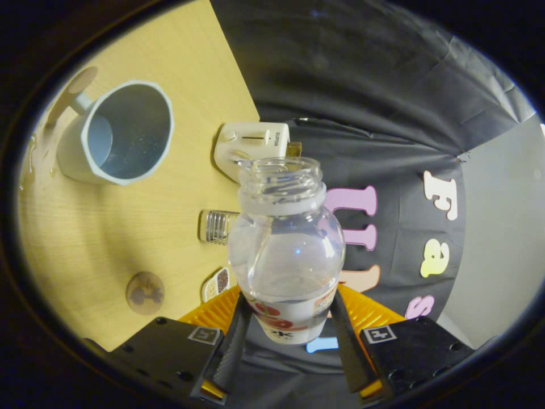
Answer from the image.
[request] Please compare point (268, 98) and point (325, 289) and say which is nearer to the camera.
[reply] point (325, 289)
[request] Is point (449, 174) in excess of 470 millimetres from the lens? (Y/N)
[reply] Y
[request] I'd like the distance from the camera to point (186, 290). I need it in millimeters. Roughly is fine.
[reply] 326
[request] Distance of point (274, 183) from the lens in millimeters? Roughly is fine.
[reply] 78
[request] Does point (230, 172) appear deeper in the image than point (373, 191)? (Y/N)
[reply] N
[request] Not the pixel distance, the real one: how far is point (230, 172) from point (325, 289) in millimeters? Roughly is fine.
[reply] 431
